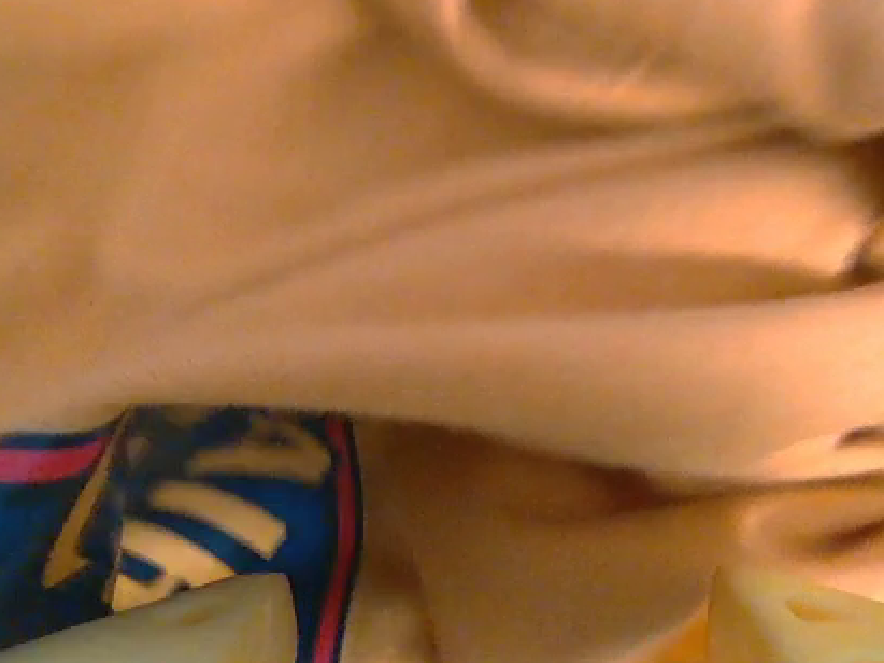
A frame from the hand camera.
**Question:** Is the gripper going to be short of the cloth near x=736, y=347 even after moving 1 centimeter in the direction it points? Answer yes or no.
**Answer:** Yes.

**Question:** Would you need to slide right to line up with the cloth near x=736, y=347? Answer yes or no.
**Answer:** Yes.

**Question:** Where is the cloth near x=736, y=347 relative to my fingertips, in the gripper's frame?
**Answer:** Right by 3.0 cm, then up by 2.1 cm, then forward by 2.5 cm.

